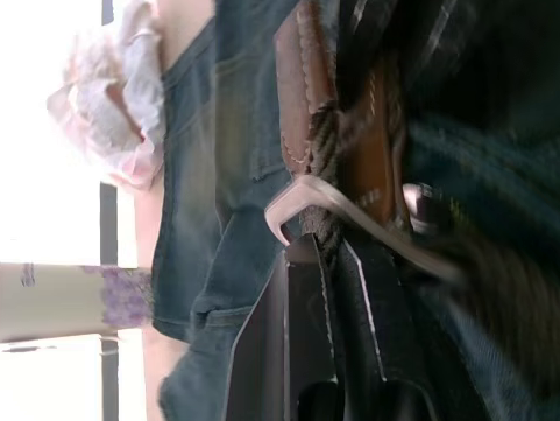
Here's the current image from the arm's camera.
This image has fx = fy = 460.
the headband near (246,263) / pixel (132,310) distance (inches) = headband not visible
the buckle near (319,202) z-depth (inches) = 3.6
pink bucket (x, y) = can't see any pink bucket
